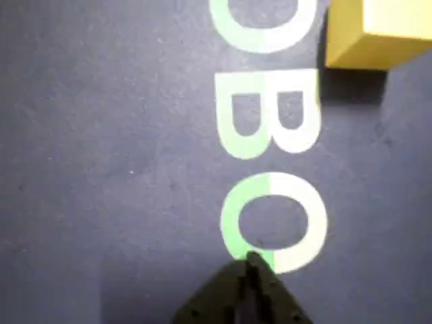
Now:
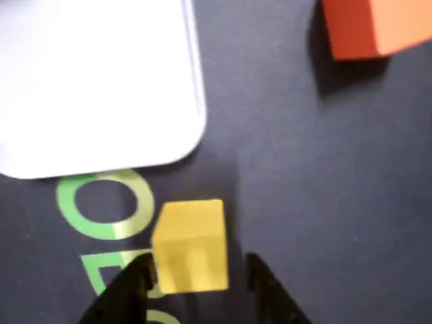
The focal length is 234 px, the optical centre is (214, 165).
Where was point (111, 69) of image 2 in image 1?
out of view
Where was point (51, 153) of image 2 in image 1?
out of view
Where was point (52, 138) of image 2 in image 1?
out of view
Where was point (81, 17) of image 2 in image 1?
out of view
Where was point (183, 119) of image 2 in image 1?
out of view
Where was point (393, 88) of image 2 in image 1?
out of view
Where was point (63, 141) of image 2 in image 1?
out of view
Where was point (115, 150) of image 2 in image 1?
out of view
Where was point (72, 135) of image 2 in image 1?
out of view
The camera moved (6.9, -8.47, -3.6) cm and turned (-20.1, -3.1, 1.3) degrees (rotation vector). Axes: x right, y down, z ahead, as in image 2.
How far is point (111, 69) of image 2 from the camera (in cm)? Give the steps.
Match in image 1: out of view, so can't triangulate
Estimated depth ≈ 6.8 cm
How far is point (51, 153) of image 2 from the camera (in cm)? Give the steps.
Match in image 1: out of view, so can't triangulate
Estimated depth ≈ 7.8 cm
